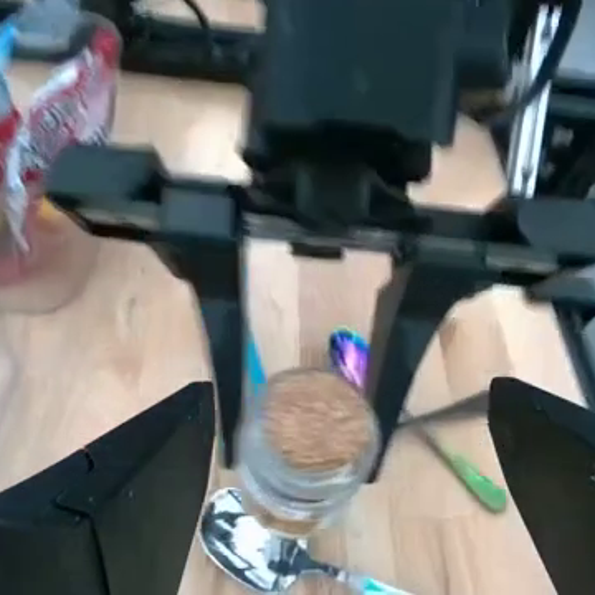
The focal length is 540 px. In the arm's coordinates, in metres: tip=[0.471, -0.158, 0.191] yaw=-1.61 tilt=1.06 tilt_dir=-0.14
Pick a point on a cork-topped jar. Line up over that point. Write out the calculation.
Cork-topped jar: pixel (311, 430)
Spot straight below the gripper: (306, 483)
Gap right in the image: about 0.000 m
Gap up in the image: about 0.012 m
Image right, in the arm's axes = (cos(yaw), sin(yaw)) = (cos(-1.61), sin(-1.61)) = (-0.039, -0.999)
Image up, in the arm's axes = (-sin(yaw), cos(yaw)) = (0.999, -0.039)
Move = gap right * image right + gap up * image up = 0.000 * (-0.039, -0.999) + 0.012 * (0.999, -0.039) = (0.012, 0.000) m
Goal = tip + move = (0.471, -0.158) + (0.012, 0.000) = (0.483, -0.158) m
Length of the move = sqrt(0.012^2 + 0.000^2) = 0.012 m
Lined up before the move (within 0.02 m)? 0.012 < 0.02, so yes
